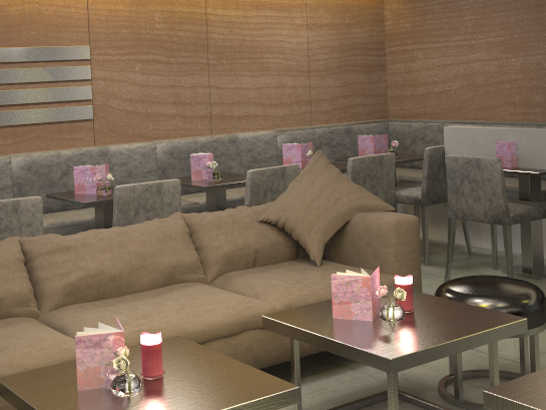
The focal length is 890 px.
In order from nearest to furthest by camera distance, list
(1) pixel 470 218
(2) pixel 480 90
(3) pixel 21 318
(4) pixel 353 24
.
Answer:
(3) pixel 21 318 < (1) pixel 470 218 < (2) pixel 480 90 < (4) pixel 353 24

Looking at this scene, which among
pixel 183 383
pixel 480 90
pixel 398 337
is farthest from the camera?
pixel 480 90

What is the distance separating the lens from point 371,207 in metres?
4.23

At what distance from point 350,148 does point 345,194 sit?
2.99 meters

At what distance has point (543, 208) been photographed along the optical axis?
17.4 ft

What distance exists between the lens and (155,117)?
20.5 ft

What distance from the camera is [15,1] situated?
5.51 m

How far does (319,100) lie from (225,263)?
3351mm

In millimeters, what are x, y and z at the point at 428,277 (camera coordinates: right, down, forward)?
(942, 429, 5612)

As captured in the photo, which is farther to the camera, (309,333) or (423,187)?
(423,187)

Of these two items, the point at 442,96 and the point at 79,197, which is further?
the point at 442,96

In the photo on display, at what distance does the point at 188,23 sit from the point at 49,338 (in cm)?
365

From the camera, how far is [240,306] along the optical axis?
3583 millimetres

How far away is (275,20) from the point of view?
6.81 meters

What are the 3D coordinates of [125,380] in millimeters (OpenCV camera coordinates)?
(-416, 490, 2549)

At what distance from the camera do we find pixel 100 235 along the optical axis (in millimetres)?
3748

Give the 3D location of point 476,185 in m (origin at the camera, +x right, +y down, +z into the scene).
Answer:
(1.16, -0.12, 5.21)

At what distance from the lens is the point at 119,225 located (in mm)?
4510

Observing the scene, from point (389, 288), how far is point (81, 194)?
205cm

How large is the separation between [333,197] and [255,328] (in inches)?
34.7

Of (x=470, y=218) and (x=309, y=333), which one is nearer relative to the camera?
(x=309, y=333)

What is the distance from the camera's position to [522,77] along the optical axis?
6.53 m

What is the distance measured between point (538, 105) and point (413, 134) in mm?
1080
